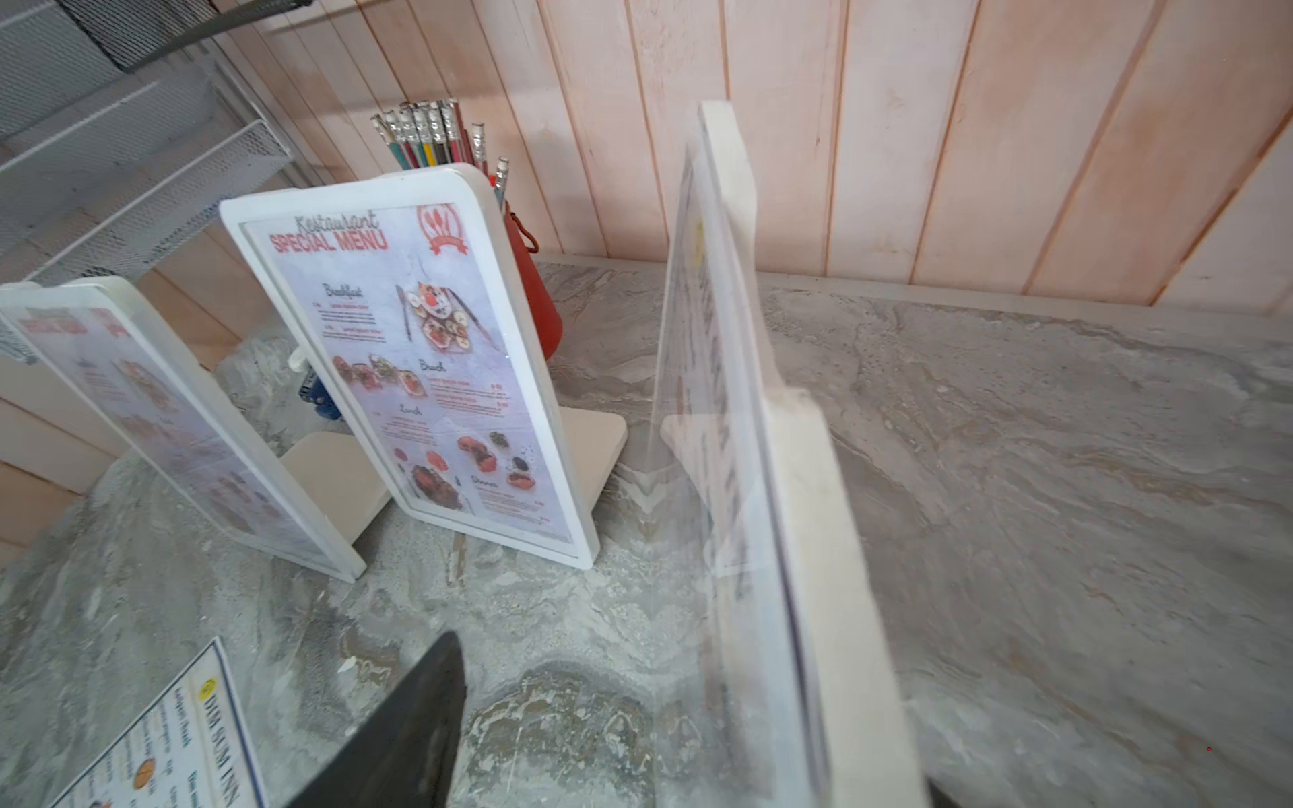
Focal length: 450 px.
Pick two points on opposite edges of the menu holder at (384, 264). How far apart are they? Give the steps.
Physical span ≈ 22.4 cm
Edge pixels: (345, 184), (574, 566)
Span in pixels = √((574 − 345)² + (566 − 184)²) = 445 px
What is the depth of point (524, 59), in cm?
38.5
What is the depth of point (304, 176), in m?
0.640
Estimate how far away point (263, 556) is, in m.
0.382
